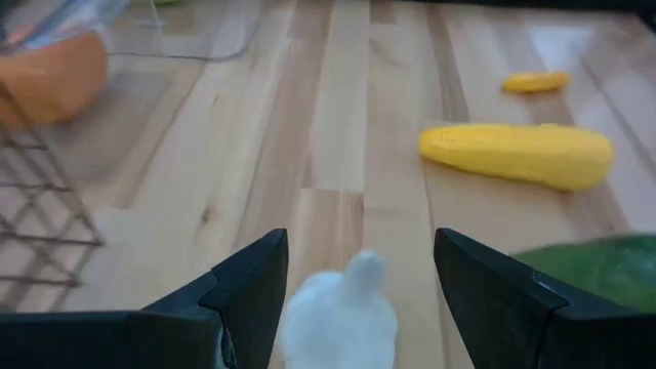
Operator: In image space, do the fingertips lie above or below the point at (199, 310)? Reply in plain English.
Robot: The fingertips appear above the point at (199, 310) in the picture.
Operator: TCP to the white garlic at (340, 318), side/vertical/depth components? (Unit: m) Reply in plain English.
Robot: 0.006 m to the left, 0.043 m down and 0.015 m forward to reach the white garlic at (340, 318).
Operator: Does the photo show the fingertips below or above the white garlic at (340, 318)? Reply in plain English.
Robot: The fingertips appear above the white garlic at (340, 318) in the photo.
